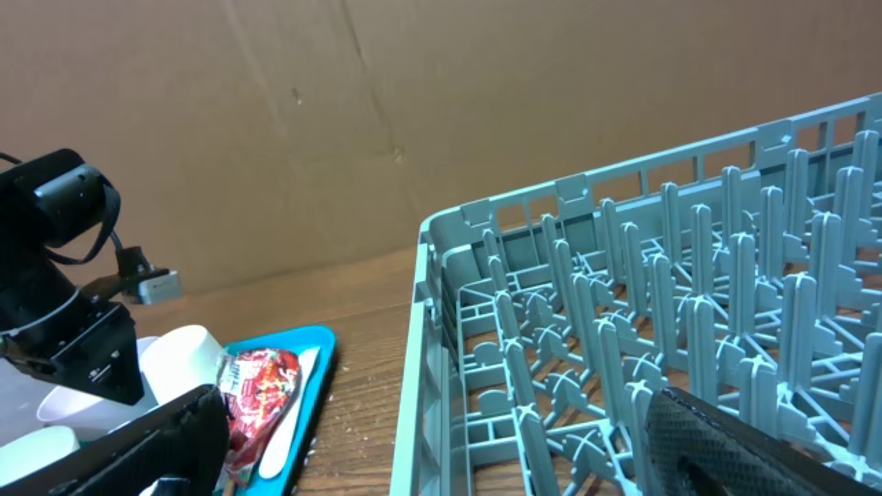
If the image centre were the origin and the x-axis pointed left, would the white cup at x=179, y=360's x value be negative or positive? positive
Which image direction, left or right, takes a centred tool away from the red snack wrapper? right
